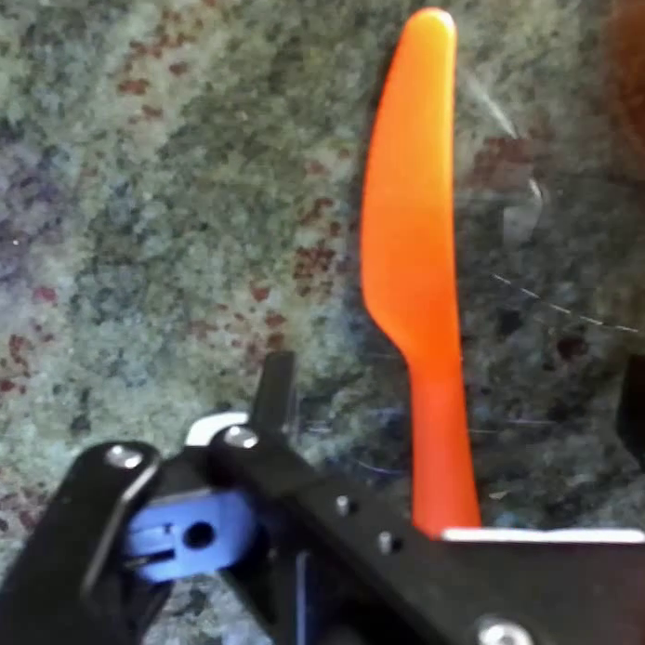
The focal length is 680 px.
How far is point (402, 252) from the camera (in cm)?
16.4
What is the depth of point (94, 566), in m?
0.087
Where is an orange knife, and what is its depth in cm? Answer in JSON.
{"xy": [410, 269], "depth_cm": 16.5}
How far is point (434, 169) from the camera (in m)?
0.162
